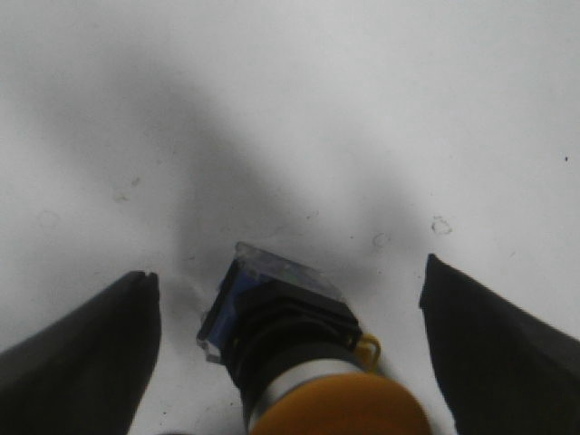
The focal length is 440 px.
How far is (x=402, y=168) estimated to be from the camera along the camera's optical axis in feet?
0.508

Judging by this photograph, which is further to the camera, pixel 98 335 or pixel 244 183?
pixel 244 183

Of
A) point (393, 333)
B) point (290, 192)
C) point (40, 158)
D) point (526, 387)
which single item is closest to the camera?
point (526, 387)

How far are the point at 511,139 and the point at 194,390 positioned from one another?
14.4 cm

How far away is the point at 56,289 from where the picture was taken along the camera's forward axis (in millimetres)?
133

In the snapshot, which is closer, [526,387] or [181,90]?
[526,387]

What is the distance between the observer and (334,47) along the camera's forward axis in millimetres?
138

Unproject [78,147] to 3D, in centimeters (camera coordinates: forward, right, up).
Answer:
(12.6, -6.0, 1.4)

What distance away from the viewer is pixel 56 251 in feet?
0.430

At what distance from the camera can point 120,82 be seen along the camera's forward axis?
0.125m

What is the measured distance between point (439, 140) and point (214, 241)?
0.085 meters

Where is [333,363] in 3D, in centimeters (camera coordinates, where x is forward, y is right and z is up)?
(8.7, 0.8, -3.2)

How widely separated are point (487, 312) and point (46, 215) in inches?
4.60

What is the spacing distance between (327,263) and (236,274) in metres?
0.040

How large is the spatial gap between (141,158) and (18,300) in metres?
0.055

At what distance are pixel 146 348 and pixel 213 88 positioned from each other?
0.074 metres

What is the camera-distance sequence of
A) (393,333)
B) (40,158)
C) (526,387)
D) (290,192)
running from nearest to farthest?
(526,387)
(40,158)
(290,192)
(393,333)

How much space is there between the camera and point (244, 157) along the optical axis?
139 mm

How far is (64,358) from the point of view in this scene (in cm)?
7.3

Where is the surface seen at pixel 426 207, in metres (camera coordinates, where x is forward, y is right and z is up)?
(0.161, 0.049, -0.003)

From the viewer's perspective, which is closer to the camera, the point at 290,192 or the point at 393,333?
the point at 290,192

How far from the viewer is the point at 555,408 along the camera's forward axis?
0.068 m

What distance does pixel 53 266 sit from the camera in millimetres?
132
